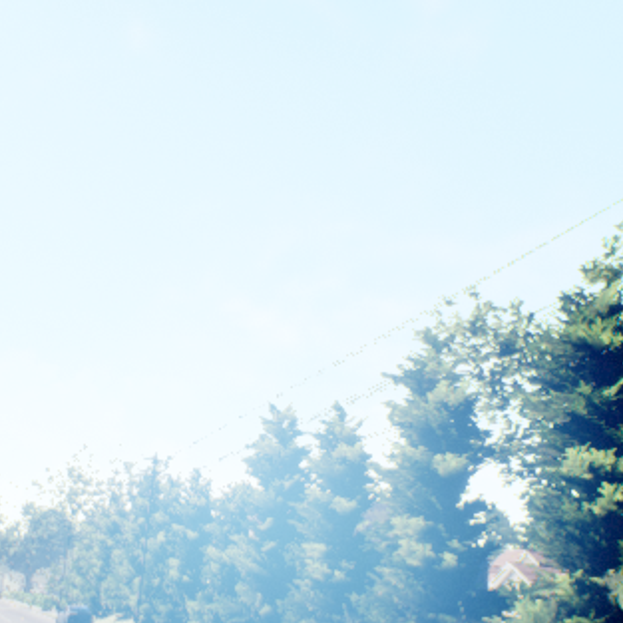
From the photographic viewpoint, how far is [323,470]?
81.4 feet

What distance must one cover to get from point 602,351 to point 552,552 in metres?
4.85

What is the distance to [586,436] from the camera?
16.3 m

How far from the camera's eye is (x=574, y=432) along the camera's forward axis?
1637cm

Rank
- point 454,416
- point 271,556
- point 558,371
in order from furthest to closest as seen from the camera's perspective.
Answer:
1. point 271,556
2. point 454,416
3. point 558,371

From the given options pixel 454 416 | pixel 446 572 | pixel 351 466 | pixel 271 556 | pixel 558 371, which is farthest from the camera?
pixel 271 556

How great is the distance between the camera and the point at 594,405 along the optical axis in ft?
52.8

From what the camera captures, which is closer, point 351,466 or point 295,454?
point 351,466

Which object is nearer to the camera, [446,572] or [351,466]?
[446,572]

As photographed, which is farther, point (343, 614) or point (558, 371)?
point (343, 614)

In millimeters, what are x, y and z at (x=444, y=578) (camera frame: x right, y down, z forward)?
(3915, 8045, 18935)

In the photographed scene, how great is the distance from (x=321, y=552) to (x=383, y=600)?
13.8 ft

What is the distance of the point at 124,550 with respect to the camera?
46.6 metres

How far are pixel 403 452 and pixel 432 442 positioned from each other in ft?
5.26

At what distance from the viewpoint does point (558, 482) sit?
50.3ft

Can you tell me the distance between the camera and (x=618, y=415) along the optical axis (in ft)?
54.5

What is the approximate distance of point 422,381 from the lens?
73.7ft

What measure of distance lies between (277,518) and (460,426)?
37.7 feet

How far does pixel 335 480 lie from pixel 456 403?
599cm

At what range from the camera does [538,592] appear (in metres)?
14.9

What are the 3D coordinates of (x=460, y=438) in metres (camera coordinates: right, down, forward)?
(4.71, 4.35, 21.64)

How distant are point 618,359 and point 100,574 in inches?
1977

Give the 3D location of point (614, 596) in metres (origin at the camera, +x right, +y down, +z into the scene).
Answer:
(6.29, 6.15, 14.07)
